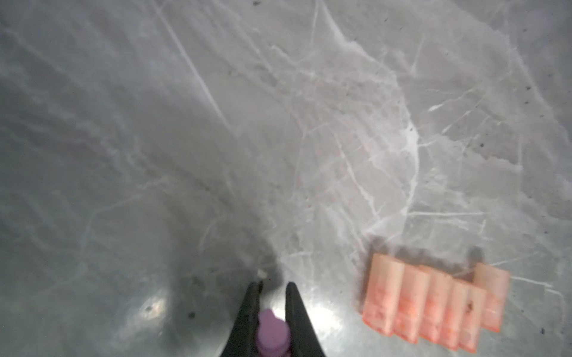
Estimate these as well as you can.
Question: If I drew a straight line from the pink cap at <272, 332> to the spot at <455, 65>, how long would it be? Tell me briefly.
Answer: My estimate is 17.7 cm.

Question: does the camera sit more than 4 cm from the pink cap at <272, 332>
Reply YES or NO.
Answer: YES

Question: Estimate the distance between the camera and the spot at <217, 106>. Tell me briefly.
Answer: Its depth is about 9.3 cm.

